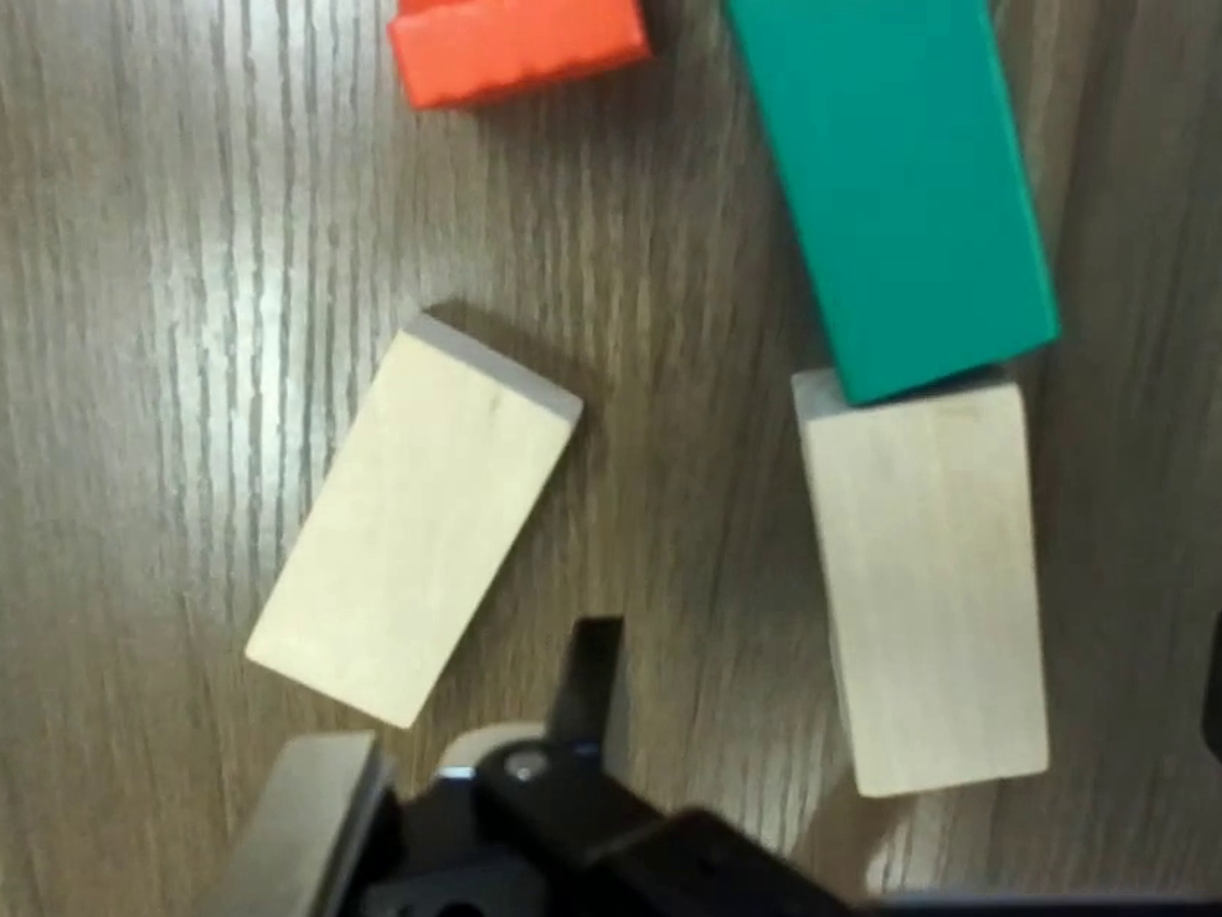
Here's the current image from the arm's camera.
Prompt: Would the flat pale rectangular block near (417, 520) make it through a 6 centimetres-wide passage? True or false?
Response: True.

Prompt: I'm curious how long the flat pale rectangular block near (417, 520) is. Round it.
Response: around 6 centimetres

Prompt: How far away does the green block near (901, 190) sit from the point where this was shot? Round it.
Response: Roughly 14 centimetres.

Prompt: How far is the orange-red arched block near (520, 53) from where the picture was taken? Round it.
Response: 13 centimetres.

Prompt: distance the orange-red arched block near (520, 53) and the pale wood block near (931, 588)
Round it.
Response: I'd say 9 centimetres.

